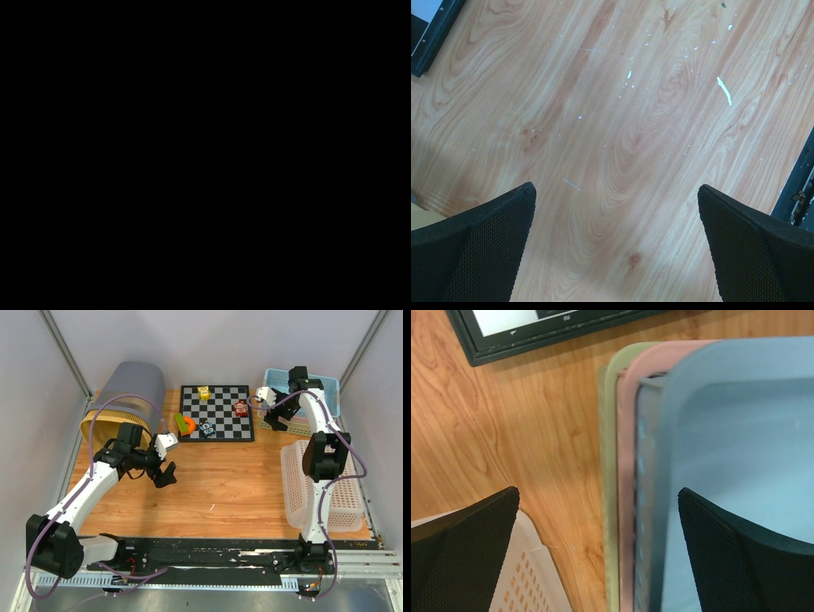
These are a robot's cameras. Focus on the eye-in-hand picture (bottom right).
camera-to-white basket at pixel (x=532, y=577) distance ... 25.1 centimetres
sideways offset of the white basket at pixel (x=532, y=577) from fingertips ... Left by 6.4 centimetres
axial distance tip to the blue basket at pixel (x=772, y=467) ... 3.2 centimetres
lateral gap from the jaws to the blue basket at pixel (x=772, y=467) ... Right by 11.6 centimetres
